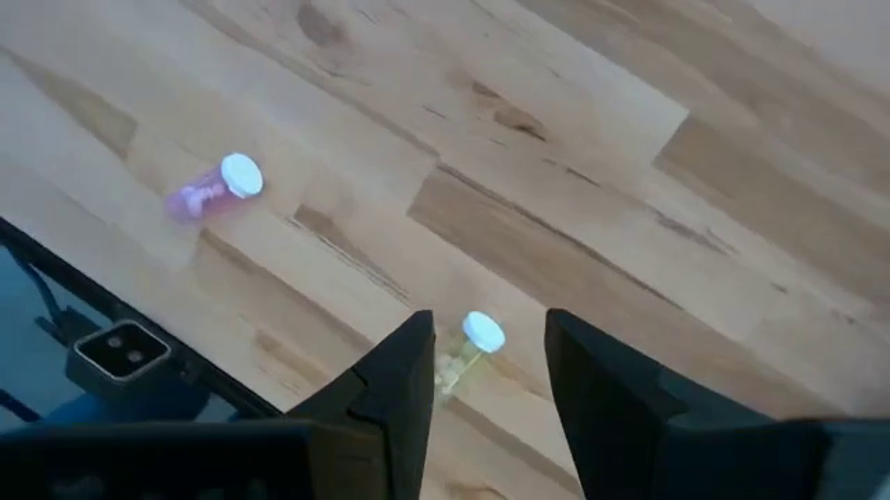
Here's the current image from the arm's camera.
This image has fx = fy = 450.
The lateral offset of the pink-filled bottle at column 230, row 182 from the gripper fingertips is 5.8in left.
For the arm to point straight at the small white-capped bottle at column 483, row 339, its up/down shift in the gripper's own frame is 3.3in down.
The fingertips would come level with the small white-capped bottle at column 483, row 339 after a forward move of 5.1in.
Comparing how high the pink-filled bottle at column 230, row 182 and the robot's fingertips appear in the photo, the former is higher.
